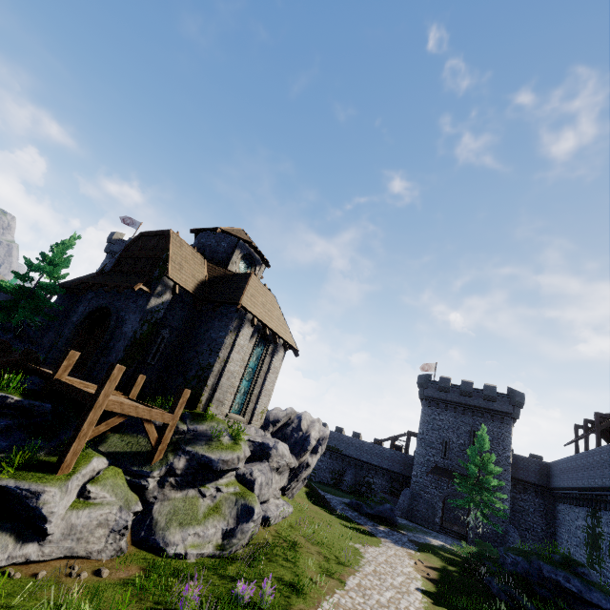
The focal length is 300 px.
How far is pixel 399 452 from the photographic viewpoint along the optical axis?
136ft

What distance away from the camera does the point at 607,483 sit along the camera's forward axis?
1941 cm

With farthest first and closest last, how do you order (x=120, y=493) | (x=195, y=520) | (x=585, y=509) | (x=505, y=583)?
(x=585, y=509) > (x=505, y=583) > (x=195, y=520) > (x=120, y=493)

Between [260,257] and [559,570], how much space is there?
25.8 meters

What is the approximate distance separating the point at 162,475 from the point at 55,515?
3.48 m

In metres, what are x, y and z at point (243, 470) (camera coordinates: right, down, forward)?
(-2.77, 7.45, 13.74)

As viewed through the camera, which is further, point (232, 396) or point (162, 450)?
point (232, 396)

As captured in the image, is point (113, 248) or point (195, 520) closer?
point (195, 520)

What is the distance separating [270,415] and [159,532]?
10.3 meters

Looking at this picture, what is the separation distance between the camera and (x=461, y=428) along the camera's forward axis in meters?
37.2

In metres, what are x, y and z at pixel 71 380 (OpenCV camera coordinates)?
(-8.72, 2.82, 11.37)

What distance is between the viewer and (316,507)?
23.5 meters

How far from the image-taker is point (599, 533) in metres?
21.3

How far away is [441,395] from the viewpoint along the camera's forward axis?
39344mm

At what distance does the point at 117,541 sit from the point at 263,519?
6604 mm

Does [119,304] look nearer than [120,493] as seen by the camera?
No

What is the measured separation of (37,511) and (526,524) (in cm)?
4401

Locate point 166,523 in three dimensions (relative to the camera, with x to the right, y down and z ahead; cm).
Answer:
(-471, 742, 1035)

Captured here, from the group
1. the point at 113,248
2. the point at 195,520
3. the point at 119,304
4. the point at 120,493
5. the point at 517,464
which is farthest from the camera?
the point at 113,248

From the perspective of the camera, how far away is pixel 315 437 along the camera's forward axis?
2011cm

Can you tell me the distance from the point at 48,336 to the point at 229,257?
1598cm

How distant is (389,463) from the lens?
41.3 metres

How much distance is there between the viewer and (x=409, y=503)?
35.5m
